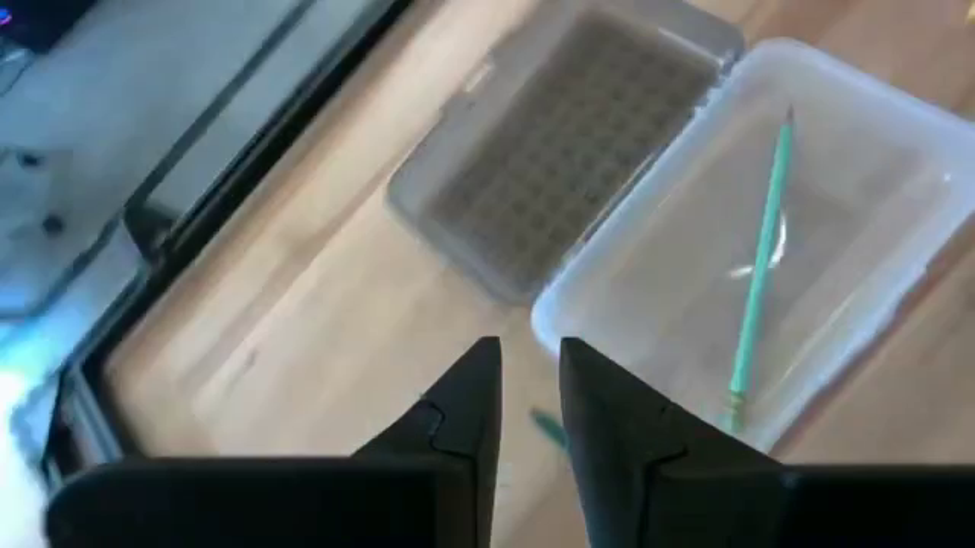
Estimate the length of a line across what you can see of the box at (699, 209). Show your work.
Actual span ≈ 28.1 cm
Edge pixels: (459, 95), (898, 304)
Apparent span = sqrt((898 - 459)^2 + (304 - 95)^2) = 486 px
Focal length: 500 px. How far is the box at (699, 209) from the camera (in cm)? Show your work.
Distance from the camera = focal length * actual span / apparent span = 500 * 28.1 / 486 = 28.9 cm
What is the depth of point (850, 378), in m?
0.26
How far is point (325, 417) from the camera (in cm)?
34.6
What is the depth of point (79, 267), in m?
1.70
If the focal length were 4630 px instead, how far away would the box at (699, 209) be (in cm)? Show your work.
Distance from the camera = focal length * actual span / apparent span = 4630 * 28.1 / 486 = 267.7 cm
